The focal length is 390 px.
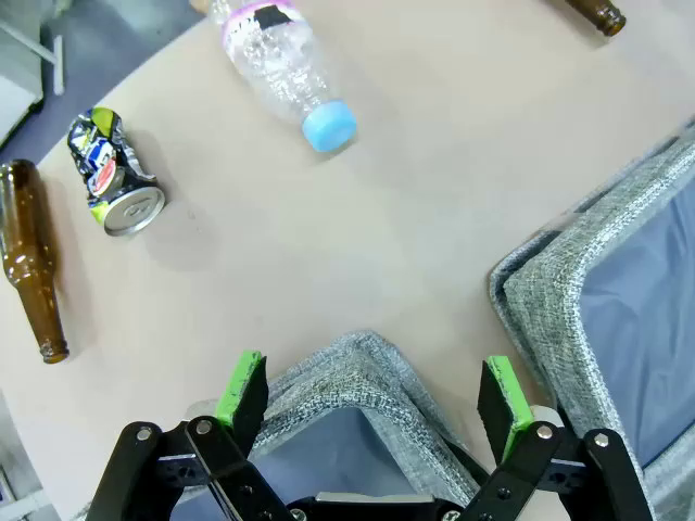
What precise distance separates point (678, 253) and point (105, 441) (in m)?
0.47

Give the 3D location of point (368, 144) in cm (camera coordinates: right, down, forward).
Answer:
(1.4, -8.1, 25.4)

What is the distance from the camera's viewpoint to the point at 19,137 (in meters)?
1.53

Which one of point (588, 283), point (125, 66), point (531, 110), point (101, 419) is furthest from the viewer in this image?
point (125, 66)

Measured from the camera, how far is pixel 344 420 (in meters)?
0.23

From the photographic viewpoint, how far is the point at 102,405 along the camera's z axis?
27.0cm

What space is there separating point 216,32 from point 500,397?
0.34 meters

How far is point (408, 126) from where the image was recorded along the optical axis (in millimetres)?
251

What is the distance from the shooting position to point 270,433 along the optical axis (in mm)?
143

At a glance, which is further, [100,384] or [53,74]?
[53,74]

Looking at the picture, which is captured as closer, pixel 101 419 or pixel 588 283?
pixel 588 283

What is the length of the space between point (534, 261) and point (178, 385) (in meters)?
0.25

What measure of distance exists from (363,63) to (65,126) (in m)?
1.88

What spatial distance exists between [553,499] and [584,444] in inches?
7.08

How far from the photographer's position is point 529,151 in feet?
0.78

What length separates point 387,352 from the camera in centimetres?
23.6

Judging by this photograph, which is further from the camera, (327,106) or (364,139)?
(364,139)

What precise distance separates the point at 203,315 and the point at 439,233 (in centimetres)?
16.9

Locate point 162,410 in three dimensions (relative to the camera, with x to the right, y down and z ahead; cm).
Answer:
(-13.9, 10.9, 26.1)

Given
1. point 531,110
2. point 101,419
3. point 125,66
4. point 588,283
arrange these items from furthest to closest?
point 125,66, point 101,419, point 531,110, point 588,283

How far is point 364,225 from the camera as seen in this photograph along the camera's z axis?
25.0 centimetres

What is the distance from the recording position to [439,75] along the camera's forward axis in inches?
9.89

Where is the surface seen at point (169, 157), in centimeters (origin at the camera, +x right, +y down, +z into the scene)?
(-13.8, -8.5, 27.9)
